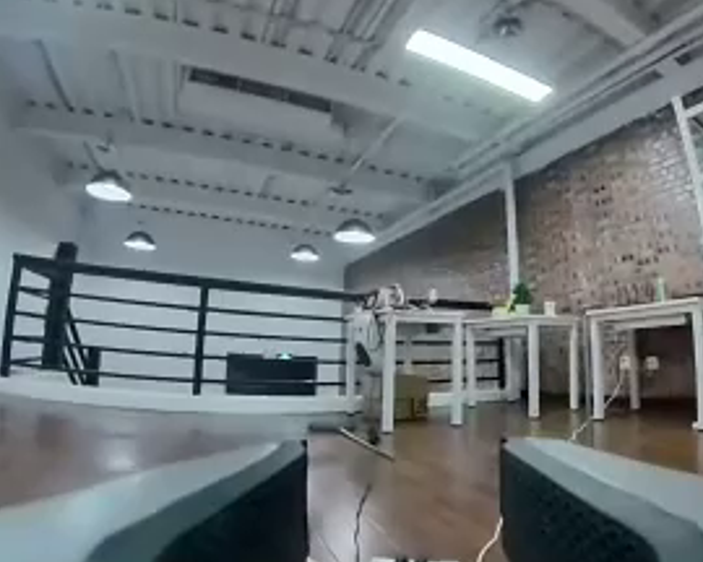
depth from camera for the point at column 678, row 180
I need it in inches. That's 90 inches.
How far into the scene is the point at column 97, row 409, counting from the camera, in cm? Depth: 233 centimetres.
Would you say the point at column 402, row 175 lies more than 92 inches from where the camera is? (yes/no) yes
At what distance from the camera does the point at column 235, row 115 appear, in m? Its depth is about 3.63 metres.
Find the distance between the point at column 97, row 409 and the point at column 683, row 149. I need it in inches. They're about 177 inches apart.
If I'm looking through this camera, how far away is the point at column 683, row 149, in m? 2.23 metres or so.
